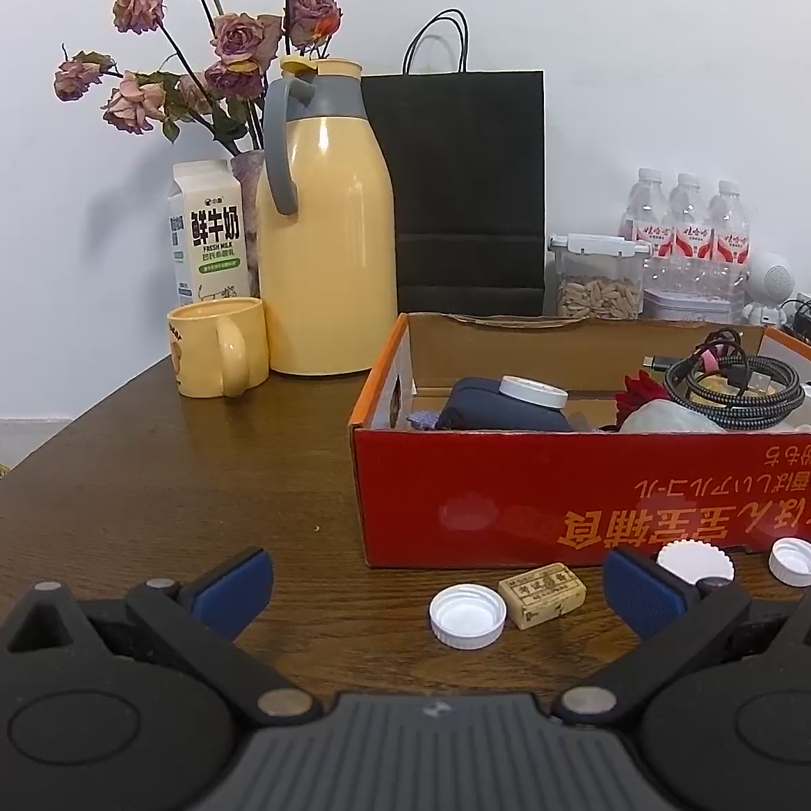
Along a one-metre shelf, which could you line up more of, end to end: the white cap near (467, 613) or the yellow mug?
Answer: the white cap
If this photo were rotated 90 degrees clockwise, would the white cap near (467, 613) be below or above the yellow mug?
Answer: below
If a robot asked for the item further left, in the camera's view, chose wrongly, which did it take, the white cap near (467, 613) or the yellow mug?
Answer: the white cap
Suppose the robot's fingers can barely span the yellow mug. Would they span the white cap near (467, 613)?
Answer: yes
